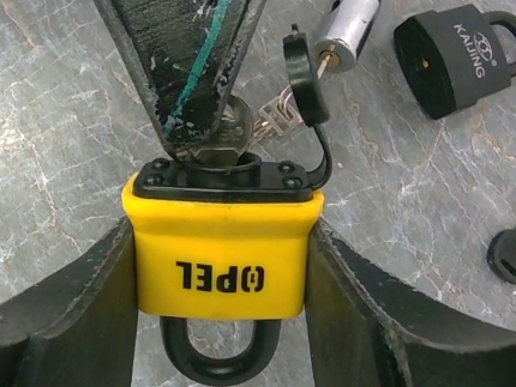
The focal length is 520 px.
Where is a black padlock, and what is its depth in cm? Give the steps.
Position in the image: (457, 58)
Edges: (448, 9), (484, 96)
Size in pixels = sqrt((484 - 448)^2 + (96 - 9)^2) = 94 px
Real size: about 5.1 cm
Depth = focal length * real size / size in pixels = 520 * 5.1 / 94 = 28.2 cm
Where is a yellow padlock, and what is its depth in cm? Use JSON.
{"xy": [221, 273], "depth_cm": 12.7}
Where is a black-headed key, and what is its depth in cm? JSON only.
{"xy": [515, 252], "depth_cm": 28.2}
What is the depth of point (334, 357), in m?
0.099
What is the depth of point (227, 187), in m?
0.124
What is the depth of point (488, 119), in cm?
30.4
